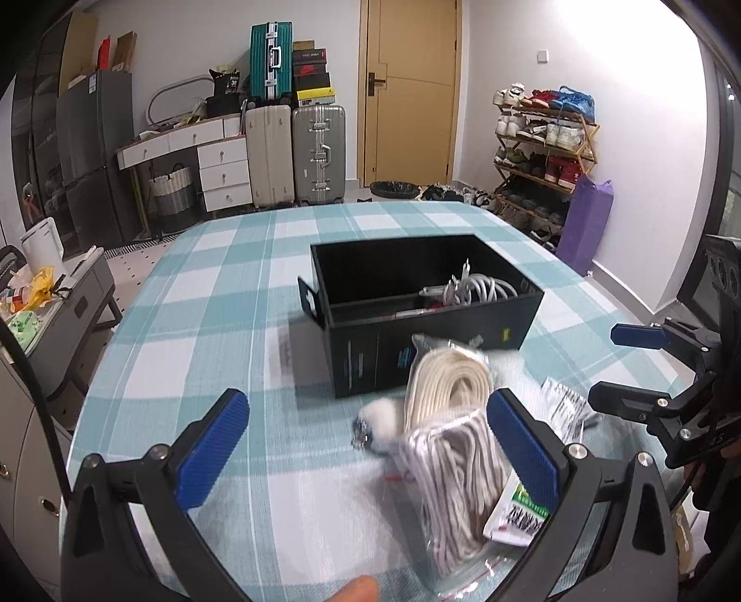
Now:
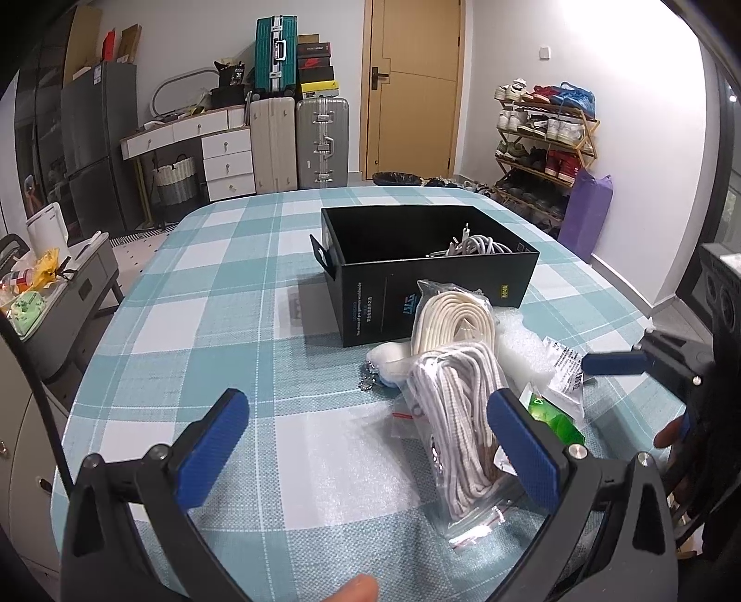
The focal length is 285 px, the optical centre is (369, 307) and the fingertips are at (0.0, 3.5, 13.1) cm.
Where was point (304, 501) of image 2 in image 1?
[298, 560]
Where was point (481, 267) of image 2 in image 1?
[482, 314]
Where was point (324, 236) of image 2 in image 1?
[314, 276]
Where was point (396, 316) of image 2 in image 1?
[390, 370]
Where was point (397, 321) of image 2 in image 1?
[390, 374]
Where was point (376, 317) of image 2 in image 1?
[368, 372]
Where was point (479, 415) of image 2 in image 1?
[472, 483]
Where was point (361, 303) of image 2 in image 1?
[351, 360]
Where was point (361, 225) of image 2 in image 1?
[353, 265]
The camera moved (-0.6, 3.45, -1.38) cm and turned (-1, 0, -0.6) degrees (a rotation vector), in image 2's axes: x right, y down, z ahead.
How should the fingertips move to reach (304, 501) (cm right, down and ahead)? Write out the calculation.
Match in image 1: (298, 560)
Lens distortion: too large to triangulate
Estimated depth ≈ 12.6 cm
Right of the camera ≈ -3.6 cm
Down from the camera ≈ 10.5 cm
From the fingertips = (right, down, depth) − fingertips = (-3.6, 10.5, 12.6) − (0.0, 3.5, 13.1) = (-3.6, 7.0, -0.5) cm
Is that point where the fingertips would close? no
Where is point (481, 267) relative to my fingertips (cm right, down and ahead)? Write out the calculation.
Match in image 1: (482, 314)
Lens distortion: too large to triangulate
Estimated depth ≈ 20.7 cm
Right of the camera ≈ 8.7 cm
Down from the camera ≈ -3.1 cm
From the fingertips = (right, down, depth) − fingertips = (8.7, -3.1, 20.7) − (0.0, 3.5, 13.1) = (8.7, -6.6, 7.6) cm
Is that point where the fingertips would close? no
